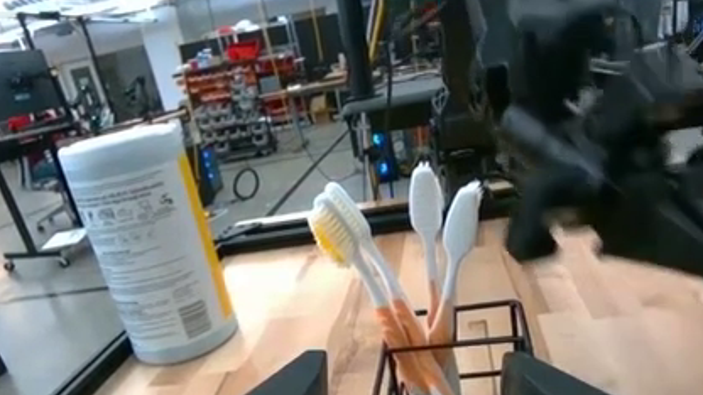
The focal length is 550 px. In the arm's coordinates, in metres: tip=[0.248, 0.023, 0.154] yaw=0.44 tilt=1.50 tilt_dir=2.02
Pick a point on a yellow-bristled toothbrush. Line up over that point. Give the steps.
Yellow-bristled toothbrush: at (391, 323)
Where the gripper would land: below the picture
Gap right in the picture ≈ -0.009 m
Gap up in the picture ≈ 0.130 m
Picture right, in the arm's axes = (cos(yaw), sin(yaw)) = (cos(0.44), sin(0.44)) = (0.905, 0.426)
Picture up, in the arm's axes = (-sin(yaw), cos(yaw)) = (-0.426, 0.905)
Move = gap right * picture right + gap up * picture up = -0.009 * (0.905, 0.426) + 0.130 * (-0.426, 0.905) = (-0.064, 0.114) m
Goal = tip + move = (0.248, 0.023) + (-0.064, 0.114) = (0.184, 0.137) m
Length of the move = sqrt((-0.064)^2 + 0.114^2) = 0.131 m
Lined up to begin with (within 0.02 m)? 0.131 >= 0.02, so no
